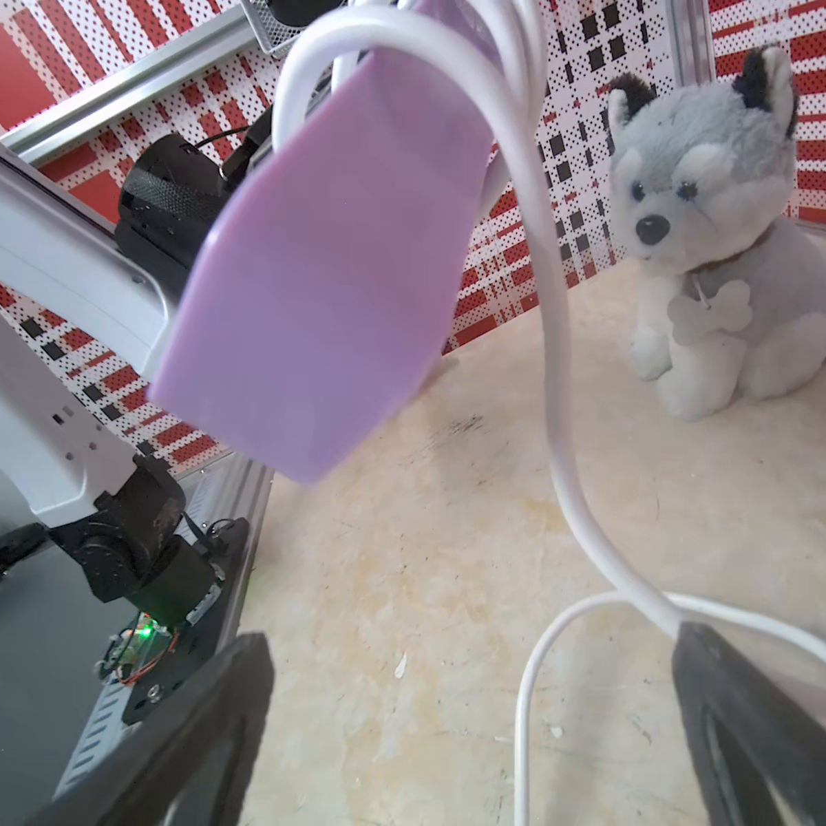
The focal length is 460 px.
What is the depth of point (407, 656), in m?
0.332
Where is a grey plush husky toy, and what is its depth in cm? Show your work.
Position in the image: (725, 237)
Edge pixels: (705, 84), (767, 397)
Size in pixels = √((767 - 705)² + (397 - 84)²) = 319 px
Actual size ≈ 21.7 cm
Distance = focal length × actual size / size in pixels = 460 × 21.7 / 319 = 31.3 cm
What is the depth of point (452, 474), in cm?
46.8
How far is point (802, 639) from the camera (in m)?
0.244
